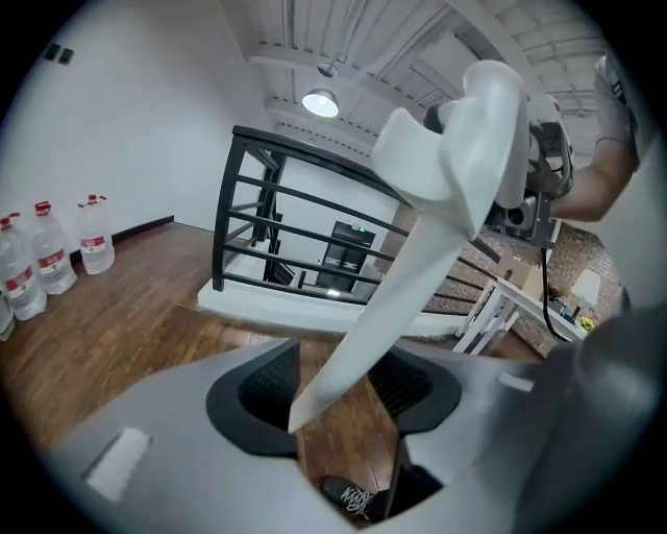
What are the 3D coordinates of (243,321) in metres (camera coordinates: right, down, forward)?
(-0.528, 0.354, 0.808)

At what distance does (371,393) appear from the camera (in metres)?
0.63

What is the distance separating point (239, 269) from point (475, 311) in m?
2.33

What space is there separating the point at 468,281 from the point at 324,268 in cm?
402.8

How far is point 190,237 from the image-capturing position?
55.77 inches

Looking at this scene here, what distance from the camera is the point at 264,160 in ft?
3.12

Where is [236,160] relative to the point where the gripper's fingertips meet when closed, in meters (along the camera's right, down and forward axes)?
(-0.466, -0.526, 0.479)

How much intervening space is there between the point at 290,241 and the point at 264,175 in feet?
15.56

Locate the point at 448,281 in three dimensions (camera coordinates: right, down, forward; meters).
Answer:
(3.078, 0.539, 3.669)

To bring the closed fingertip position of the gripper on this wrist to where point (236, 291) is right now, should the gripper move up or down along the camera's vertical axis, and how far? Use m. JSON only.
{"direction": "down", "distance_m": 0.139}

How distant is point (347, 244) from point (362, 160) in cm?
595.3

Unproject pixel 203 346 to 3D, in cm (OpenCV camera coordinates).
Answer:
(-61.8, 40.7, 56.3)

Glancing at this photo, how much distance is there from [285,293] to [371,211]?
602.7 cm

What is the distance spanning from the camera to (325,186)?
5.51 meters

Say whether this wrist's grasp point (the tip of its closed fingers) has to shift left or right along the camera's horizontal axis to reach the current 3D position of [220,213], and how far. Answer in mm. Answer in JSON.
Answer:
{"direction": "left", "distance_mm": 570}

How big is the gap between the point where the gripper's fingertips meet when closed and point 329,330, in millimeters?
992

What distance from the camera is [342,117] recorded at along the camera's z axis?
10.352ft

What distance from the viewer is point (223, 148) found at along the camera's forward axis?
6.981 ft

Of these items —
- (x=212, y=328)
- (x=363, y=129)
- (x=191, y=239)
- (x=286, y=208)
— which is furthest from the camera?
(x=286, y=208)

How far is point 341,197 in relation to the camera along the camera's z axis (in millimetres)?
5798

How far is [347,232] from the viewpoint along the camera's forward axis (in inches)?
260.29

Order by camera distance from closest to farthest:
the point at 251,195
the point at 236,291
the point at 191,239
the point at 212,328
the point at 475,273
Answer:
the point at 212,328
the point at 236,291
the point at 191,239
the point at 475,273
the point at 251,195

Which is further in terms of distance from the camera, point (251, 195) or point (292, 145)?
point (251, 195)

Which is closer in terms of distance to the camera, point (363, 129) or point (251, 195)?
point (363, 129)

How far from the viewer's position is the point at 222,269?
2.543 feet

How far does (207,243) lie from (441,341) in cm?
262.7
